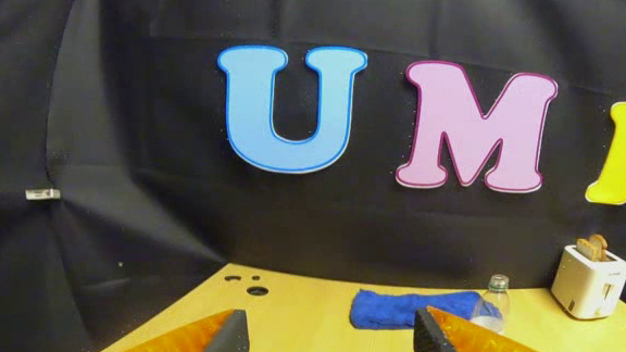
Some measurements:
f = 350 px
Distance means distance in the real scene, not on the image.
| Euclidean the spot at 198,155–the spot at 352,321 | 57.0cm |
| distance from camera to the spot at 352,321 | 68.4cm |
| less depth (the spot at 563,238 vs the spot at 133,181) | the spot at 563,238 |
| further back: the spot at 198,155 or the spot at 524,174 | the spot at 198,155 |
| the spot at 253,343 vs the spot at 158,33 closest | the spot at 253,343 |
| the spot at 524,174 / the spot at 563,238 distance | 24.1cm |
